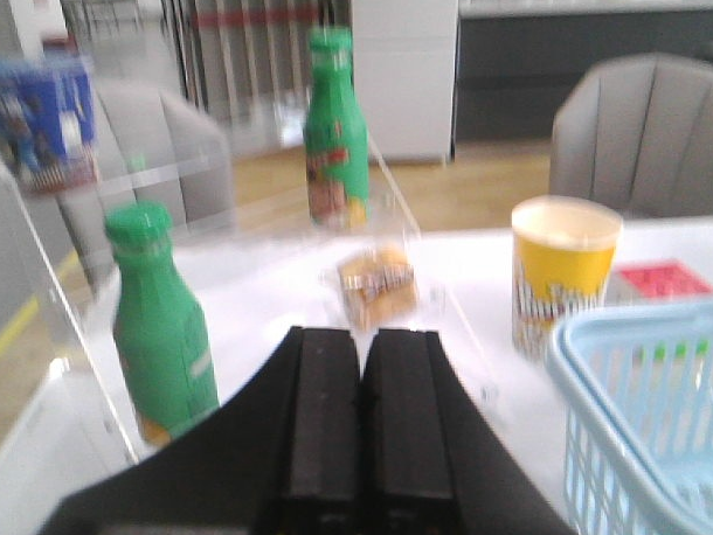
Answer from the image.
the depth at the surface at <601, 194> (cm)? Tell me briefly.
172.2 cm.
the depth at the surface at <708, 442> (cm)? Tell me briefly.
53.7 cm.
the depth at the surface at <171, 453> (cm)? Tell me briefly.
7.3 cm.
the depth at the surface at <625, 429> (cm)? Tell me briefly.
36.2 cm.
the depth at the surface at <138, 409> (cm)? Tell me briefly.
45.3 cm.
the depth at the surface at <430, 370> (cm)? Tell me briefly.
9.8 cm.
Could you estimate how far the surface at <81, 171> is from the camera (cm)? Tell me briefly.
Roughly 48.5 cm.
